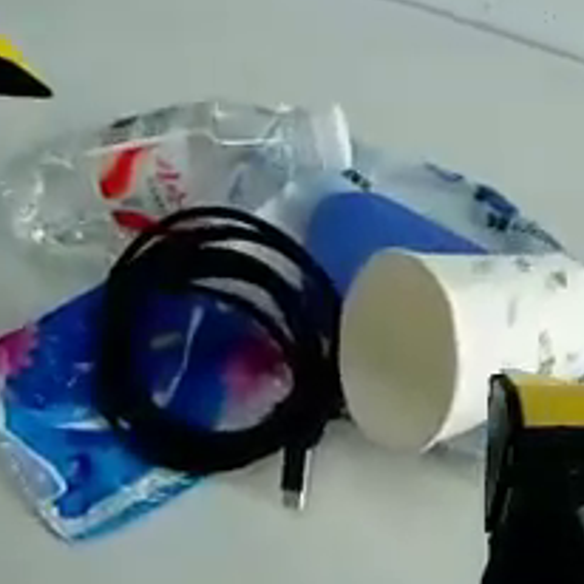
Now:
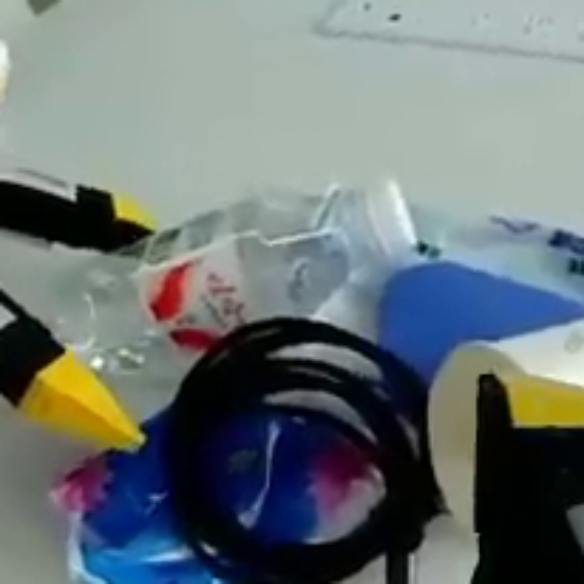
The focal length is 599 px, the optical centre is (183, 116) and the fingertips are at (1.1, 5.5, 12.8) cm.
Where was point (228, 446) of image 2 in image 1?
[153, 326]
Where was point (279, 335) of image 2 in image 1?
[214, 228]
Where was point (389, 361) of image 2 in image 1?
[312, 268]
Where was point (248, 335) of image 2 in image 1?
[186, 222]
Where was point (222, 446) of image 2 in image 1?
[148, 325]
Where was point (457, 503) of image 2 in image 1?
[364, 414]
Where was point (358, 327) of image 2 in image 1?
[290, 231]
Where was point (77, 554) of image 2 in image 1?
[0, 412]
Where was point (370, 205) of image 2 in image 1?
[316, 126]
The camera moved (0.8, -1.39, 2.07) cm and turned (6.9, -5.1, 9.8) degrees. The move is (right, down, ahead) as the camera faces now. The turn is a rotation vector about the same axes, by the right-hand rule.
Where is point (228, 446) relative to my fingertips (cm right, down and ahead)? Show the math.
In image 1: (153, 326)
Lens distortion: too large to triangulate
Depth by eye ≈ 21.1 cm
Right of the camera ≈ 1.7 cm
Down from the camera ≈ 13.1 cm
Offset = (right, down, depth) − fingertips = (1.7, 13.1, 21.1) − (1.1, 5.5, 12.8) = (0.6, 7.6, 8.3) cm
Is that point where the fingertips would close? no
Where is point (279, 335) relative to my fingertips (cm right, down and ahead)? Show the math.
In image 1: (214, 228)
Lens distortion: too large to triangulate
Depth by eye ≈ 21.5 cm
Right of the camera ≈ 3.6 cm
Down from the camera ≈ 8.3 cm
Offset = (right, down, depth) − fingertips = (3.6, 8.3, 21.5) − (1.1, 5.5, 12.8) = (2.5, 2.8, 8.7) cm
Is that point where the fingertips would close? no
